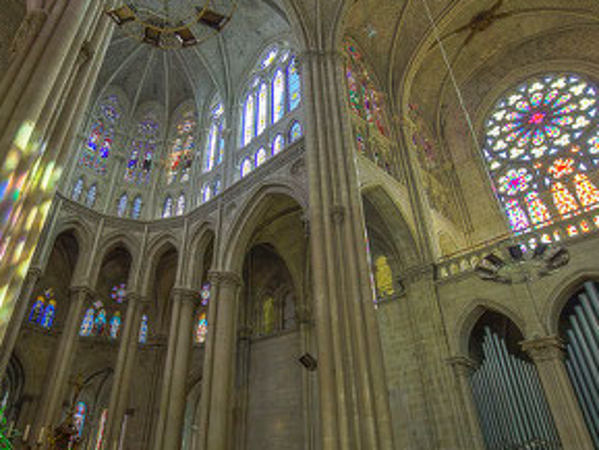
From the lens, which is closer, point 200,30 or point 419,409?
point 419,409

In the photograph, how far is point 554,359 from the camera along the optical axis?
11903 millimetres

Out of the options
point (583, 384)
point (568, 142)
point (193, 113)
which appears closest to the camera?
point (583, 384)

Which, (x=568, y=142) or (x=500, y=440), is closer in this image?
(x=500, y=440)

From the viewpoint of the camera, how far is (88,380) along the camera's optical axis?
18509 mm

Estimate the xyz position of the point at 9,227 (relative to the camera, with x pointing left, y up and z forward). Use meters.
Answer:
(4.39, -0.04, 6.54)

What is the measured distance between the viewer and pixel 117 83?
21.3 metres

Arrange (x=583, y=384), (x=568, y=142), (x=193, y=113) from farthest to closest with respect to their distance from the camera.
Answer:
(x=193, y=113), (x=568, y=142), (x=583, y=384)

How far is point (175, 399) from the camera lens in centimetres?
1401

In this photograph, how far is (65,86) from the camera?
26.5ft

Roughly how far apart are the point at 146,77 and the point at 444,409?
1794cm

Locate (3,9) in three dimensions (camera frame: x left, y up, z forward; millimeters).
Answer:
(9018, 6525, 13060)

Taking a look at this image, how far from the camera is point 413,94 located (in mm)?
20578

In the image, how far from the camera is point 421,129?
19.9 meters

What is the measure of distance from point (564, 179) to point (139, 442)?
17130 millimetres

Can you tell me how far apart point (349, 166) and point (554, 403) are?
6827 millimetres

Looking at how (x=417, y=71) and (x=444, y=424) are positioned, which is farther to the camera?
(x=417, y=71)

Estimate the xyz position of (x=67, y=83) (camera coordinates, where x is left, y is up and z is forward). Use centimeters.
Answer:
(433, 260, 819)

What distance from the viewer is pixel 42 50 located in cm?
796

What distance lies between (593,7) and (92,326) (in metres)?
22.1

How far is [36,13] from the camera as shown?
8.72 metres

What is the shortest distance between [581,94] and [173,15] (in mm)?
15643

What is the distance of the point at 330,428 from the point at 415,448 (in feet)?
15.1
